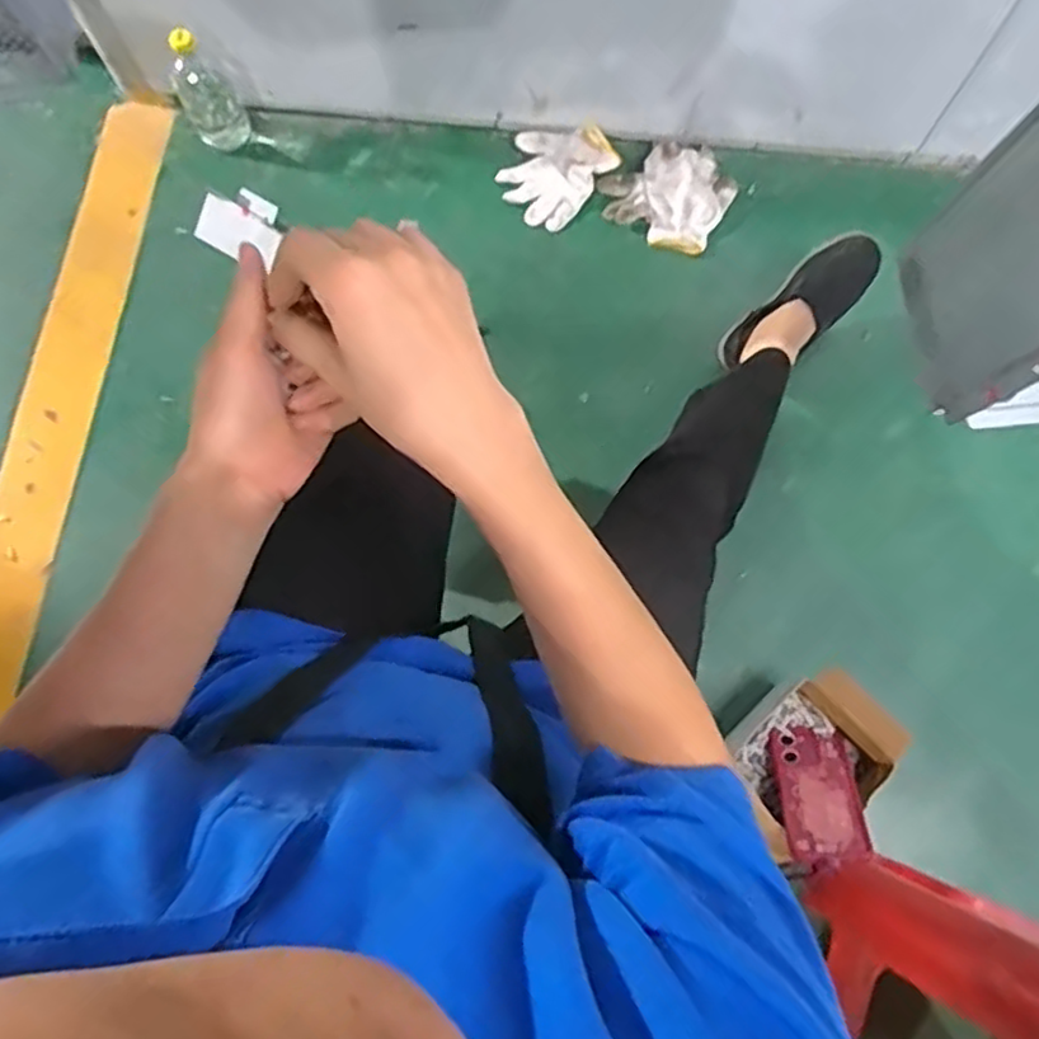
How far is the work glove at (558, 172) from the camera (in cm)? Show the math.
Edges: (602, 131), (524, 221)
True size ≈ 17.7 cm
Apparent size = √((602 - 524)² + (221 - 131)²) = 119 px
Focal length ≈ 810 px
Distance = focal length × true size / apparent size = 810 × 17.7 / 119 = 120.5 cm
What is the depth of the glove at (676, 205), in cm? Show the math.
Edges: (597, 181), (707, 244)
True size ≈ 18.6 cm
Apparent size = √((707 - 597)² + (244 - 181)²) = 127 px
Distance = focal length × true size / apparent size = 810 × 18.6 / 127 = 118.6 cm
